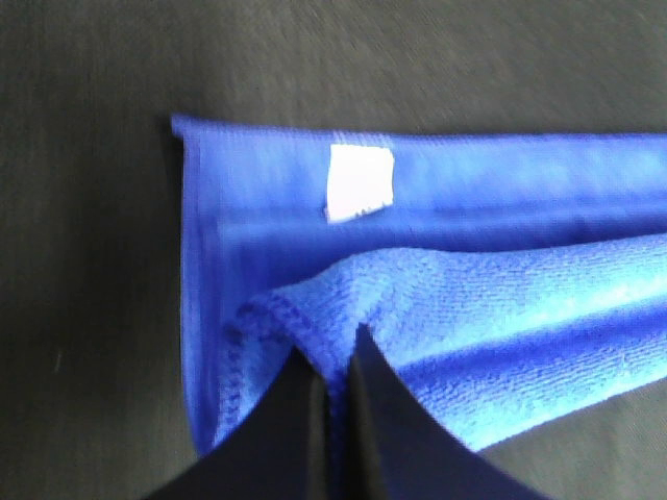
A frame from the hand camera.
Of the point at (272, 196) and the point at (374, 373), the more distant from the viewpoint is the point at (272, 196).
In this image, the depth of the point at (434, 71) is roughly 21.4 centimeters.
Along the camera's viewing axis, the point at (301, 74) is 18.8 centimeters out.
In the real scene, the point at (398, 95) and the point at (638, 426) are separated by 23.1 centimeters, point to point.
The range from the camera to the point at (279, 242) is 17.5 centimeters.
